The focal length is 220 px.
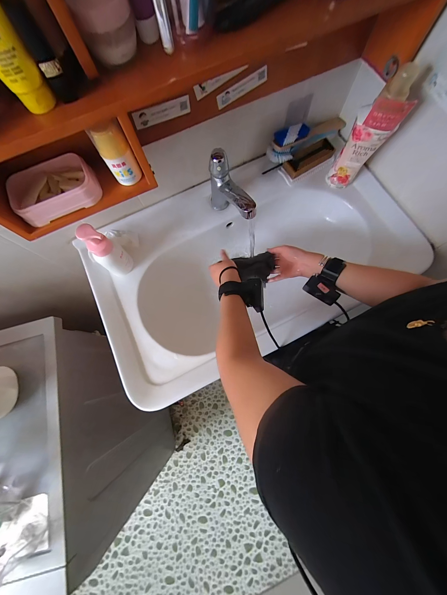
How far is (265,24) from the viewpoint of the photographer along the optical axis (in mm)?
284

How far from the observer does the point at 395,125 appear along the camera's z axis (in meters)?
0.429

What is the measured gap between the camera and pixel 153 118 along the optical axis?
1.309ft

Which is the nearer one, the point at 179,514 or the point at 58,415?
the point at 58,415

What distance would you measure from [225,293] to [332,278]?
8.84 inches

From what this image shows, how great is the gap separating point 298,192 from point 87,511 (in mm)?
962

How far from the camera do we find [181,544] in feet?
3.540

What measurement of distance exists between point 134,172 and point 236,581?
167.8cm

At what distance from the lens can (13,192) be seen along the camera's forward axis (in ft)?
1.170

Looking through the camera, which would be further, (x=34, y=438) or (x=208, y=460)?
(x=208, y=460)

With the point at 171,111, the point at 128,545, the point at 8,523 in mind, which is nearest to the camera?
the point at 171,111

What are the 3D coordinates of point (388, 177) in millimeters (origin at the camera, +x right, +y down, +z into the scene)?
(395, -289, 530)

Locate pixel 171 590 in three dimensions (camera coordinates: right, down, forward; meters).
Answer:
(-0.241, 1.363, 1.025)

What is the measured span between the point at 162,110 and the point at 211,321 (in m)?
0.469

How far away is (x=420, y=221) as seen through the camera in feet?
1.733

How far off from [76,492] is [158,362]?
35.7cm

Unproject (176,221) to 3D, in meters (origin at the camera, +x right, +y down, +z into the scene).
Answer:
(-0.126, -0.204, 0.596)

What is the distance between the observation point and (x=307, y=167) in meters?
0.591

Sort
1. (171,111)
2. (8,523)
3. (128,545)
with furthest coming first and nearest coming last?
(128,545) > (8,523) > (171,111)

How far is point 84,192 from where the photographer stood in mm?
362

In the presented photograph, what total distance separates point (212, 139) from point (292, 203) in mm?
269

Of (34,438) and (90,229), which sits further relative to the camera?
(34,438)

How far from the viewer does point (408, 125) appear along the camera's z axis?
48.3cm
